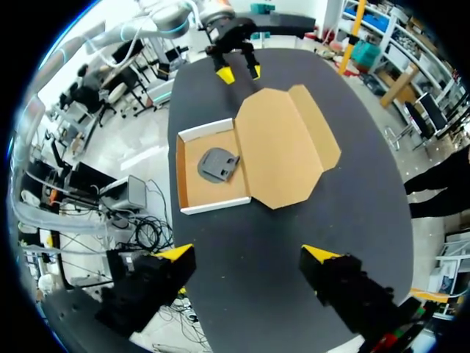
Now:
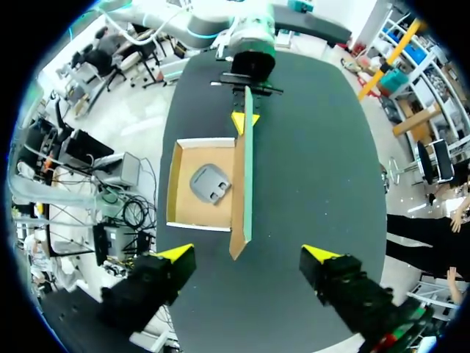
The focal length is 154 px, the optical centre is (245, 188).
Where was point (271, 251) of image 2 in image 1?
[295, 218]
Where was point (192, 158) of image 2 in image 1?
[195, 148]
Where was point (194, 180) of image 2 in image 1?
[202, 163]
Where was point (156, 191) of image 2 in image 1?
[166, 208]
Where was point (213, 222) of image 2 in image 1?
[228, 200]
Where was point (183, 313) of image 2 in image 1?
[212, 315]
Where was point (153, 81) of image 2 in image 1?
[143, 108]
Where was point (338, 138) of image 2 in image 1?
[328, 105]
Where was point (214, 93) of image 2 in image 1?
[208, 88]
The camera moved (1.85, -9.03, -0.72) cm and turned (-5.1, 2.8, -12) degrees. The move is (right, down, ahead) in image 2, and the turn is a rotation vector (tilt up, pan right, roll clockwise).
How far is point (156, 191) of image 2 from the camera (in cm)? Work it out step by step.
In image 1: (166, 208)
Lens distortion: too large to triangulate
Depth ≈ 100.2 cm
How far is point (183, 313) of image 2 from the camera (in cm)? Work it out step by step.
In image 1: (212, 315)
Lens distortion: too large to triangulate
Depth ≈ 29.1 cm
